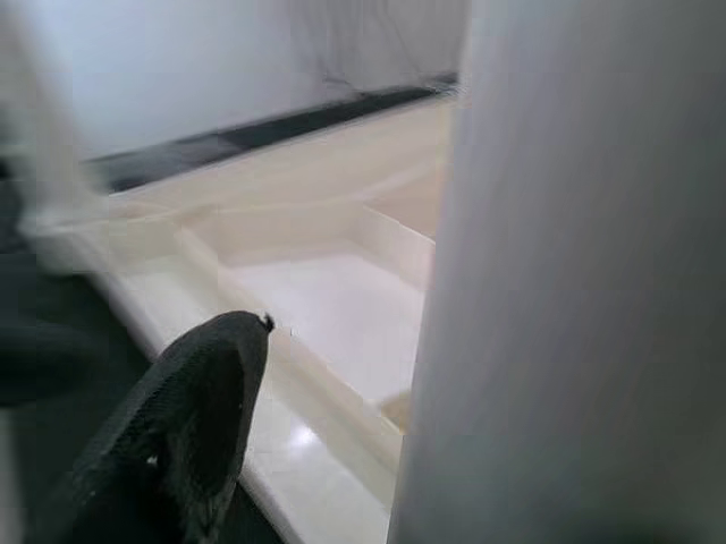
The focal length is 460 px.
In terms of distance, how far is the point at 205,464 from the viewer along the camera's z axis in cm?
7.0

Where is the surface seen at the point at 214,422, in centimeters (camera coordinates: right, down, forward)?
(-2.4, 2.5, 7.4)

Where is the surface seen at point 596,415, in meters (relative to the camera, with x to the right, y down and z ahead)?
(0.024, 0.015, 0.047)

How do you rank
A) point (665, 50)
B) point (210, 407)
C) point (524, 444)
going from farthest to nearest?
1. point (210, 407)
2. point (524, 444)
3. point (665, 50)

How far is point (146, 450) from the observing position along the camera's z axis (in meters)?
0.062

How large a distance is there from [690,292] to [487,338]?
0.82 inches

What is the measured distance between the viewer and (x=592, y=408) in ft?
0.152

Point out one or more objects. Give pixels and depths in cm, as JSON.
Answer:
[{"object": "leg", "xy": [579, 285], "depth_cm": 4.3}]

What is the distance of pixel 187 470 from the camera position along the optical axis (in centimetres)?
6.7

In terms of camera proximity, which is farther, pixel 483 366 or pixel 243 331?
pixel 243 331

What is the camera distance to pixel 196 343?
79 mm

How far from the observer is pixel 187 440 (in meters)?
0.068

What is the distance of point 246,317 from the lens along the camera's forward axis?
0.092 meters

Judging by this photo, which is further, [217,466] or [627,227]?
[217,466]

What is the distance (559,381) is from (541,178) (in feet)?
0.068

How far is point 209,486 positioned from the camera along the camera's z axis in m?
0.069

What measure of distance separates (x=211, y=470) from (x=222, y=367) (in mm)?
17
